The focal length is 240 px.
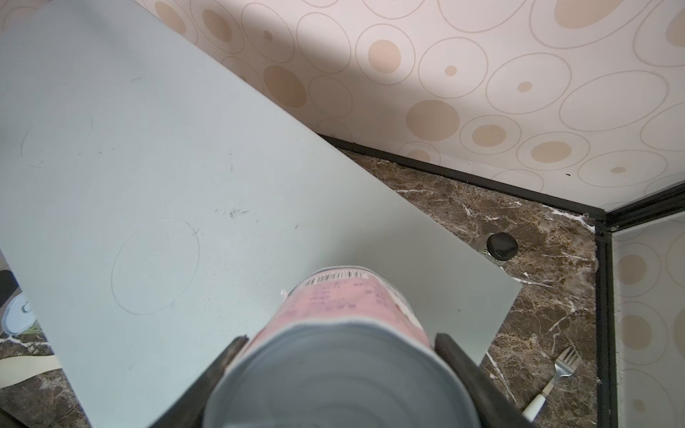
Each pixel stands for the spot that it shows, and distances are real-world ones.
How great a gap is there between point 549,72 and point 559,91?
0.128 ft

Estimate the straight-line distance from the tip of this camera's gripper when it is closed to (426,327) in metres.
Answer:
0.06

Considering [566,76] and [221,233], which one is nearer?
[221,233]

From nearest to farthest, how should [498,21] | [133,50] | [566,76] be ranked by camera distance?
[133,50]
[498,21]
[566,76]

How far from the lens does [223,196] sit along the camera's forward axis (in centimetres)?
17.2

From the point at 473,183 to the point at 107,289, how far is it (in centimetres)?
61.1

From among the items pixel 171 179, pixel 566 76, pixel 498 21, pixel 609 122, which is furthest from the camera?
pixel 609 122

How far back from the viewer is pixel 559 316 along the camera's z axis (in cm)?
43.7

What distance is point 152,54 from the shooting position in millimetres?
231

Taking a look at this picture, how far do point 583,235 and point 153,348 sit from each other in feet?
2.26

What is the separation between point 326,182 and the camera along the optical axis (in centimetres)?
16.9

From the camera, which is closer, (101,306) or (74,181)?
(101,306)

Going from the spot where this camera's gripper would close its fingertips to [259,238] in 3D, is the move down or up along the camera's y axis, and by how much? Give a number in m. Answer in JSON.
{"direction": "up", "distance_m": 0.034}

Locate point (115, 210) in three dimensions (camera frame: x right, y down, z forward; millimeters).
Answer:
(-165, -1, 174)

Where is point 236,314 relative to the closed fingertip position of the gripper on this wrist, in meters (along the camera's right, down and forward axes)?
(-0.062, 0.007, 0.049)

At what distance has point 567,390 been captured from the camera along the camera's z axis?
1.309ft

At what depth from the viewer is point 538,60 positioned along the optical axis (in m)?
0.33

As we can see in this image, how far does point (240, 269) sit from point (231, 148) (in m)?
0.09

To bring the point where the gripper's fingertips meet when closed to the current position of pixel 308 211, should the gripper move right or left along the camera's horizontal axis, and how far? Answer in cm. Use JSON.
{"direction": "left", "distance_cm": 2.2}

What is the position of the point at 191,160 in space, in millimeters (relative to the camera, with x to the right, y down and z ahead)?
(-117, -37, 185)

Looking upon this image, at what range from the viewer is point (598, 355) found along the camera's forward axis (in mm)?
427

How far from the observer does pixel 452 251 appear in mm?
144

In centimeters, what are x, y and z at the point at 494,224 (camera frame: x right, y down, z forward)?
(31.9, 2.5, 50.5)

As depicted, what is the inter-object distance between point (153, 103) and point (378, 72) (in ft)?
1.17

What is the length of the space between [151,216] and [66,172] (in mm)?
91

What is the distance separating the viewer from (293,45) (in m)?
0.45

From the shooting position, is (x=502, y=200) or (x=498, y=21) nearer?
(x=498, y=21)
